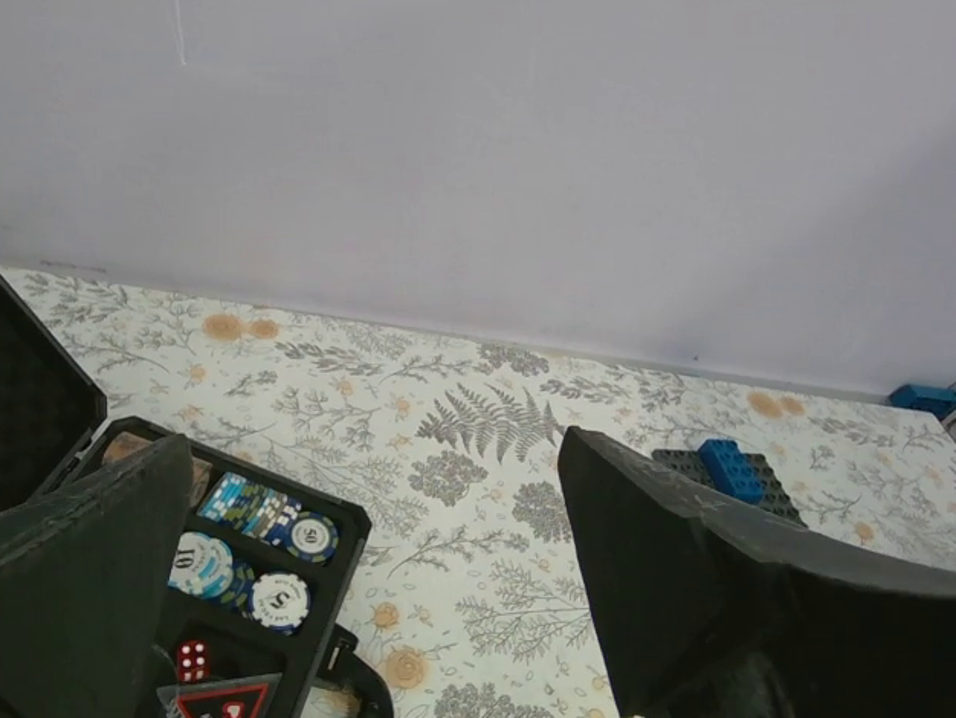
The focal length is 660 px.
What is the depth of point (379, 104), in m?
0.548
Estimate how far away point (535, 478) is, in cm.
60.3
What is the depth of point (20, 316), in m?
0.447
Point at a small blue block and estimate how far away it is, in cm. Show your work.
Position in the image: (918, 397)
Edges: (896, 390), (955, 407)
Apparent size = √((955 − 896)² + (407 − 390)²) = 61 px
True size ≈ 7.4 cm
Depth = focal length × true size / apparent size = 660 × 7.4 / 61 = 80.1 cm
